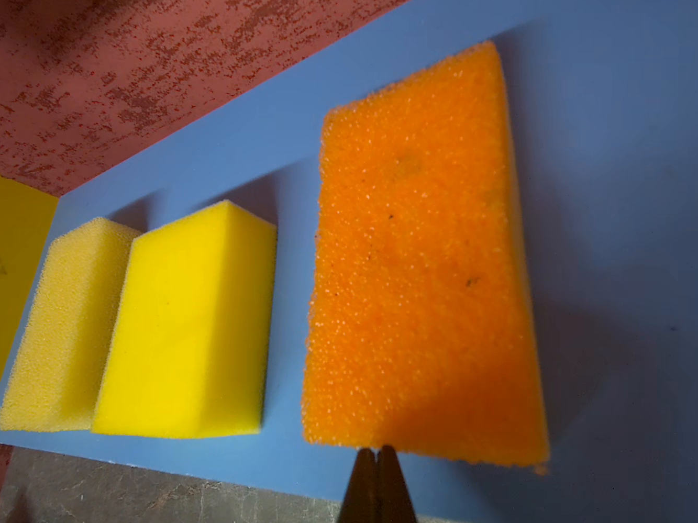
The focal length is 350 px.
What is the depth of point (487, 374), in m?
0.09
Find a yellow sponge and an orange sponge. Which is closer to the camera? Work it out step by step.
Yellow sponge: pixel (183, 387), depth ≈ 12.5 cm
Orange sponge: pixel (423, 374), depth ≈ 9.6 cm
Depths: 9.6 < 12.5
Closer: orange sponge
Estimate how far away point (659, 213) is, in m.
0.10
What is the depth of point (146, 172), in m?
0.26
